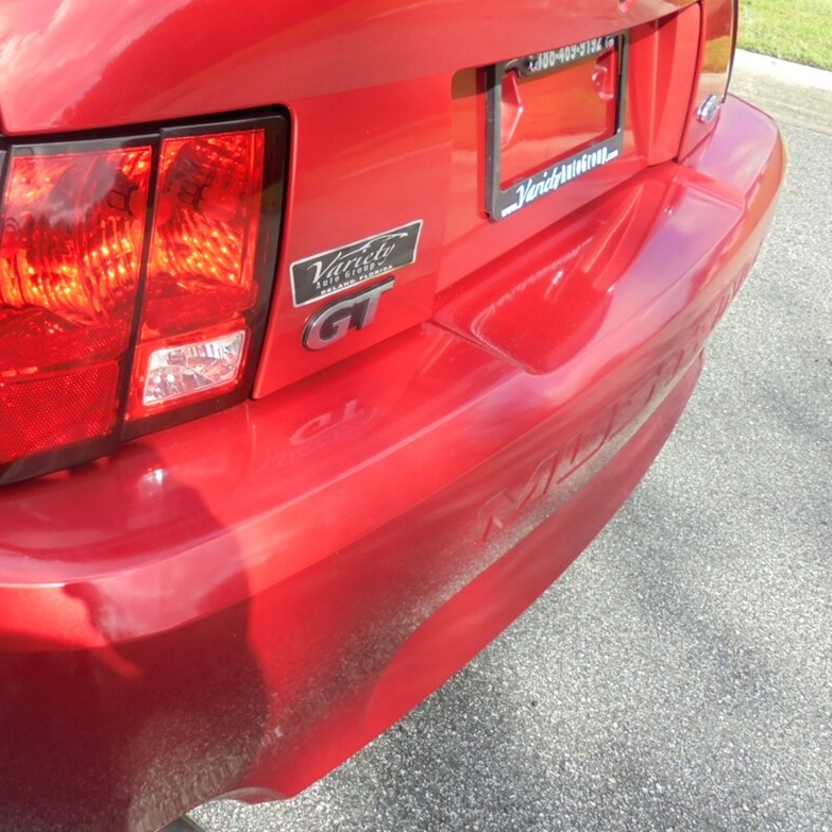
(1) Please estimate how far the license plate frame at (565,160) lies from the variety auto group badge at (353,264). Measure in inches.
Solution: Around 13.7 inches, point to point.
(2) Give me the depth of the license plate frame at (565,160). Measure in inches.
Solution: Estimated at 50.1 inches.
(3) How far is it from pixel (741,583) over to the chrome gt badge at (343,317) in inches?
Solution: Around 32.4 inches, point to point.
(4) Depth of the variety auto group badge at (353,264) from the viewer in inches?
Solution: 39.7 inches from the camera.
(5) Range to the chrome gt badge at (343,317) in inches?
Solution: It's about 40.2 inches away.
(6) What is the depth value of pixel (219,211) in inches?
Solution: About 36.0 inches from the camera.
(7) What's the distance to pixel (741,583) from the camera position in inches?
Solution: 63.8 inches, roughly.
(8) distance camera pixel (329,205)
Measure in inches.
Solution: Maybe 37.9 inches.
